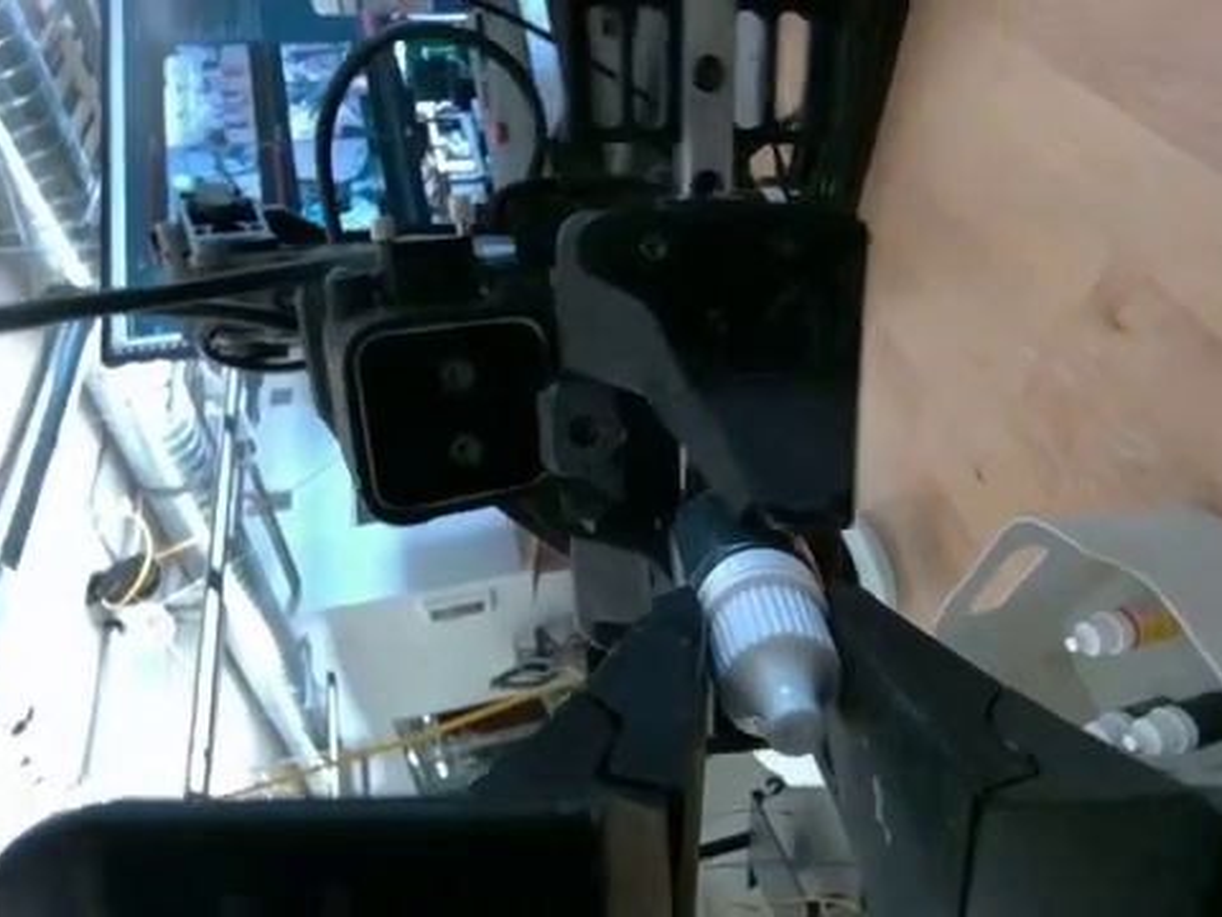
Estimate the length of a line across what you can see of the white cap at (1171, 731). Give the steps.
Physical span ~ 2.6 cm
Edges: (1129, 731), (1197, 731)
Span in pixels = 1197 - 1129 = 68 px
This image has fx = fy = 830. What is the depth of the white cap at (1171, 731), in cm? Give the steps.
Distance from the camera = focal length * physical span / span in pixels = 830 * 2.6 / 68 = 31.7 cm
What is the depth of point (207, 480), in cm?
389.1
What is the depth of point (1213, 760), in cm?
32.4
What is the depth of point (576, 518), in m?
0.199
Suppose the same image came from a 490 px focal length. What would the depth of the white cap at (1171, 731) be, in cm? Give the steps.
Distance from the camera = focal length * physical span / span in pixels = 490 * 2.6 / 68 = 18.7 cm
